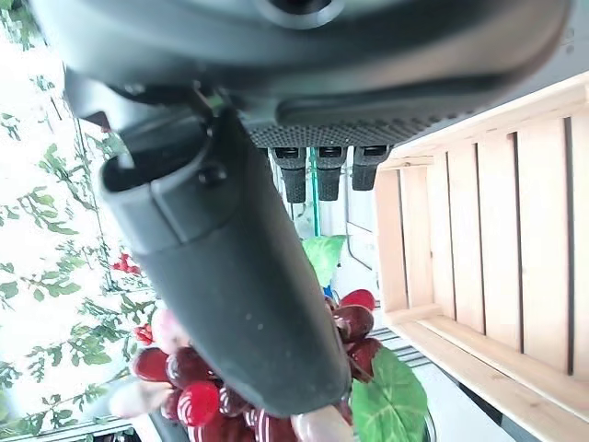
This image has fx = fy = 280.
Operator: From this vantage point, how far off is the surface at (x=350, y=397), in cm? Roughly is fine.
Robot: roughly 13 cm
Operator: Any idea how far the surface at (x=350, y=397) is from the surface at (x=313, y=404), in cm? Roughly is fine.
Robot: roughly 5 cm
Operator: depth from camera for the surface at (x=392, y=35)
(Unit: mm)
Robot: roughly 40 mm
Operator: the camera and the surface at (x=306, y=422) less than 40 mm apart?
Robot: no
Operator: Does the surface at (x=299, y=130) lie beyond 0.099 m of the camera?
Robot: no
